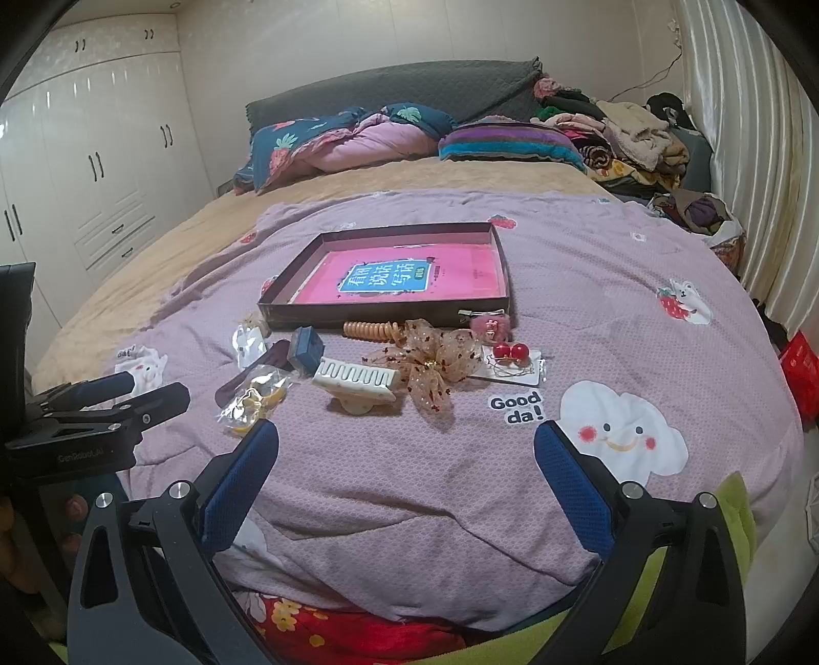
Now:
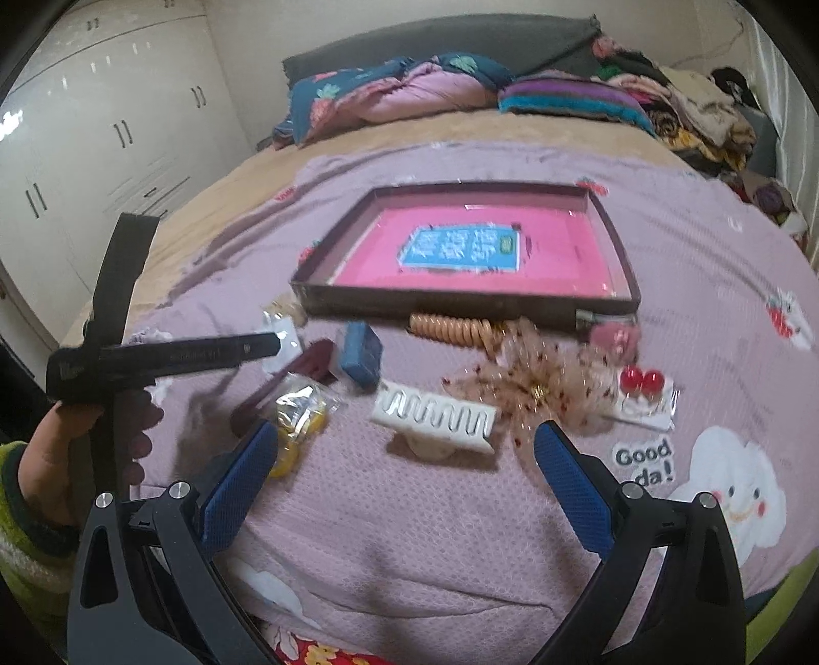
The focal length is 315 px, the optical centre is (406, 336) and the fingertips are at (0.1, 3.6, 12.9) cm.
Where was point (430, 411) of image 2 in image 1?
[352, 373]
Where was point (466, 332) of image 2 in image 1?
[381, 331]
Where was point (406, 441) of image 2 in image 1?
[340, 402]
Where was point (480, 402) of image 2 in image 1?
[385, 367]
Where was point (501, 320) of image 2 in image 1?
[404, 320]
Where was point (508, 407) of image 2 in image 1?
[406, 373]
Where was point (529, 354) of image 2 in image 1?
[420, 339]
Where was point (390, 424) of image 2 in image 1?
[326, 384]
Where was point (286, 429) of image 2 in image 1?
[255, 399]
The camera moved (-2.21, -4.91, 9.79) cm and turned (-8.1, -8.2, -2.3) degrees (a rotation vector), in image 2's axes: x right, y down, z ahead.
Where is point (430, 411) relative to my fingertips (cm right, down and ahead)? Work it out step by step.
In image 1: (352, 373)
Lens distortion: small
Corrected for the turn = (352, 373) rotated by (8.1, 8.2, 2.3) degrees = (397, 327)
Parallax in y = 327 − 411 = -84 px
Pixels from centre = 327 − 336 = -9 px
Depth = (focal length × move down − pixels from centre × move ahead) ÷ parallax = (315 × (-4.91) − (-9) × 9.79) ÷ (-84) = (-1546.65 − (-88.11)) ÷ (-84) = -1458.54 ÷ (-84) = 17.4 cm
Right of the camera = (x − centre x) × depth ÷ focal length = (430 − 406) × 17.4 ÷ 315 = 1.3 cm
Down from the camera = (y − centre y) × depth ÷ focal length = (411 − 336) × 17.4 ÷ 315 = 4.1 cm
Offset = (right, down, depth) − fingertips = (1.3, 4.1, 17.4) − (0.1, 3.6, 12.9) = (1.2, 0.5, 4.5) cm
Would the fingertips close on that exact spot? no
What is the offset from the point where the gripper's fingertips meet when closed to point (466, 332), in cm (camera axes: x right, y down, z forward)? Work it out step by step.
In image 1: (381, 331)
Lens distortion: small
Corrected for the turn = (381, 331) rotated by (8.1, 8.2, 2.3) degrees = (427, 286)
Parallax in y = 286 − 332 = -46 px
Pixels from centre = 286 − 336 = -50 px
Depth = (focal length × move down − pixels from centre × move ahead) ÷ parallax = (315 × (-4.91) − (-50) × 9.79) ÷ (-46) = (-1546.65 − (-489.5)) ÷ (-46) = -1057.15 ÷ (-46) = 23.0 cm
Right of the camera = (x − centre x) × depth ÷ focal length = (466 − 406) × 23.0 ÷ 315 = 4.4 cm
Down from the camera = (y − centre y) × depth ÷ focal length = (332 − 336) × 23.0 ÷ 315 = -0.3 cm
Offset = (right, down, depth) − fingertips = (4.4, -0.3, 23.0) − (0.1, 3.6, 12.9) = (4.3, -3.9, 10.1) cm
Would the fingertips close on that exact spot? no
